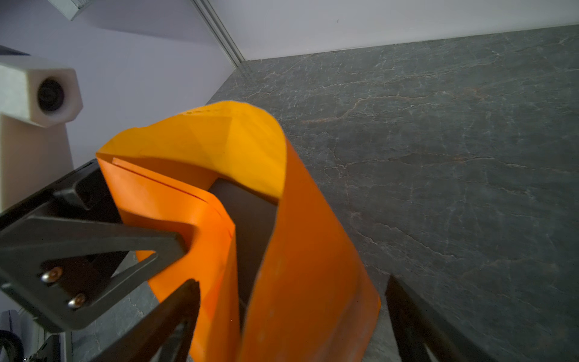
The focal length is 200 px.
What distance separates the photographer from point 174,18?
562mm

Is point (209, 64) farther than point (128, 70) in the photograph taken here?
Yes

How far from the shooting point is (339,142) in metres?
0.308

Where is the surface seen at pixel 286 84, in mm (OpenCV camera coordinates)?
(-17, -195, 471)

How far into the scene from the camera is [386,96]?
0.313 metres

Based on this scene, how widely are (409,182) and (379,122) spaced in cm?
10.1

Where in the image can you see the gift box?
(250, 226)

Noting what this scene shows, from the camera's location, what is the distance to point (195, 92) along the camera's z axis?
0.627 m

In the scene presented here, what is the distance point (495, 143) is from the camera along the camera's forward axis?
0.212 meters

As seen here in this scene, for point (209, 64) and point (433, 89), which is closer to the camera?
point (433, 89)

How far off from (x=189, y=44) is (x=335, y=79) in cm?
47.8

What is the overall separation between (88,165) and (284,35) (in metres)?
0.514

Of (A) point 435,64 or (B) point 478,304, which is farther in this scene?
(A) point 435,64

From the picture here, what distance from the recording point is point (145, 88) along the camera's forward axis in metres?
0.543

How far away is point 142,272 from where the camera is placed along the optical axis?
4.95 inches

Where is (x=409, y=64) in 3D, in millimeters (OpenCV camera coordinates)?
(187, -165, 327)

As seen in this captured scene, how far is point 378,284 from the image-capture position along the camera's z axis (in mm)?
195

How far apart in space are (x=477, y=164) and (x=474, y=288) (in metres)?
0.115
